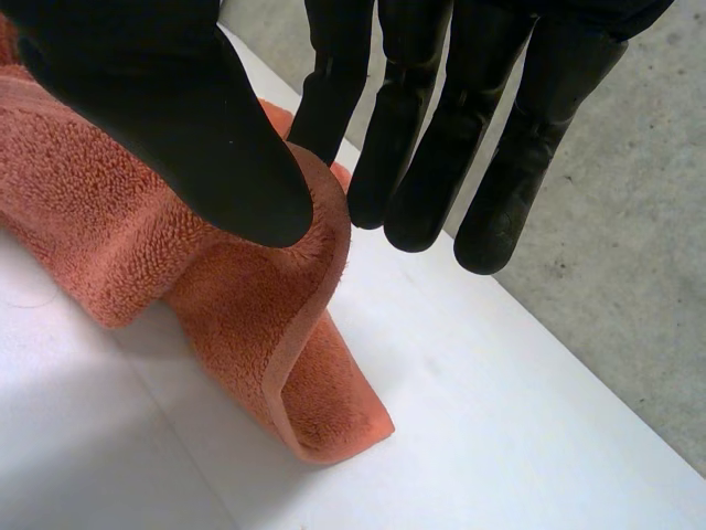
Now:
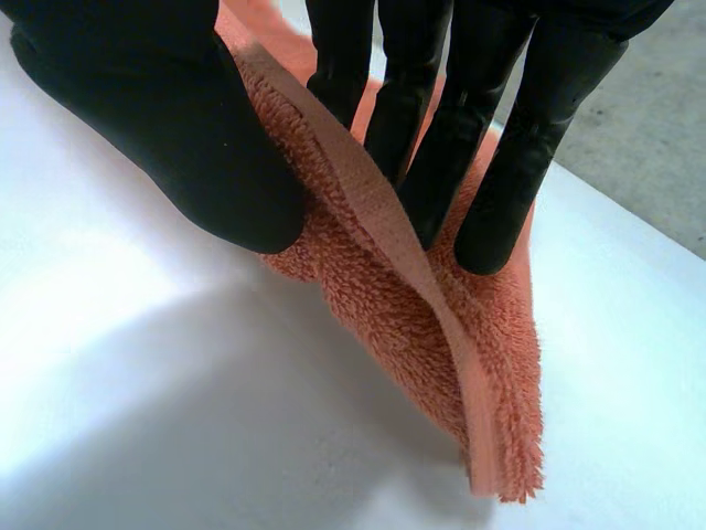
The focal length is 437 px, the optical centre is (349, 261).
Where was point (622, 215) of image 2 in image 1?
[575, 368]
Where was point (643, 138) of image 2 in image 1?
[599, 298]
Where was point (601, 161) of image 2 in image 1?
[560, 310]
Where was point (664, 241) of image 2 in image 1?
[610, 399]
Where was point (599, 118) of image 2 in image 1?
[562, 271]
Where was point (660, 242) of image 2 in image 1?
[607, 400]
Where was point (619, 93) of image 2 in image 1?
[581, 253]
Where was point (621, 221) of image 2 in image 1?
[574, 375]
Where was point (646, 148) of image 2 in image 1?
[601, 307]
